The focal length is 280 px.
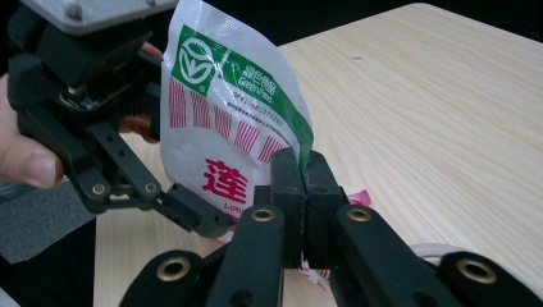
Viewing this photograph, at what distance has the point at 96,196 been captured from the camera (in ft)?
0.42

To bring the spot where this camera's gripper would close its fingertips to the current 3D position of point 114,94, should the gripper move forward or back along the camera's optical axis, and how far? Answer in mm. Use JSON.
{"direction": "forward", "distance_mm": 37}

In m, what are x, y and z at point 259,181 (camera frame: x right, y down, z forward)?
(-0.005, 0.012, 0.119)

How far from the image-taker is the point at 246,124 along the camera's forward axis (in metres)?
0.10

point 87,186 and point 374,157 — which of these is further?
point 374,157

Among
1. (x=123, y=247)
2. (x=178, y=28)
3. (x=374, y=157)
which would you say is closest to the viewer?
(x=178, y=28)

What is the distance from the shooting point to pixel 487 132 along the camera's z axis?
0.28 m

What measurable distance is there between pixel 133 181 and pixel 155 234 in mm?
140

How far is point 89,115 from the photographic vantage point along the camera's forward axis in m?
0.14

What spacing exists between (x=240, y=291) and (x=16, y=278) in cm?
41.2

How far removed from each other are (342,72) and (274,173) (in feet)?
1.13

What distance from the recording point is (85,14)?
103 mm

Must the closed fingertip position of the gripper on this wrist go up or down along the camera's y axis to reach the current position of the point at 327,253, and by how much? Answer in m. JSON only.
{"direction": "down", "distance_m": 0.023}

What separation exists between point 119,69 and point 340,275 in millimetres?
153

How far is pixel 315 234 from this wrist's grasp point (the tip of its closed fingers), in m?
0.04

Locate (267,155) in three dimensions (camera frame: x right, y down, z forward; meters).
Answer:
(-0.002, 0.001, 0.109)

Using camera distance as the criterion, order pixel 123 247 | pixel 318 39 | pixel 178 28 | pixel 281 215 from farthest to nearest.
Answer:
pixel 318 39
pixel 123 247
pixel 178 28
pixel 281 215

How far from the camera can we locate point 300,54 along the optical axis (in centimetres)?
44.5

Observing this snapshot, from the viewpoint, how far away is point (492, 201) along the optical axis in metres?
0.23

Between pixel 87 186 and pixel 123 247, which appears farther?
pixel 123 247

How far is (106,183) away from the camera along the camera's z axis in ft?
0.43

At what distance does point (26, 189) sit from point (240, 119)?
1639 mm

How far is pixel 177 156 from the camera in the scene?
13.4cm

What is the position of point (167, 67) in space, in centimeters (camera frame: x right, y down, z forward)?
(-3.9, -3.2, 10.4)

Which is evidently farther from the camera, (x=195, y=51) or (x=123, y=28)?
(x=123, y=28)

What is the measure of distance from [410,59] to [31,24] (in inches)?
16.39

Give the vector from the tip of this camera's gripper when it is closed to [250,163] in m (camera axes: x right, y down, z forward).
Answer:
(-0.017, -0.002, 0.003)
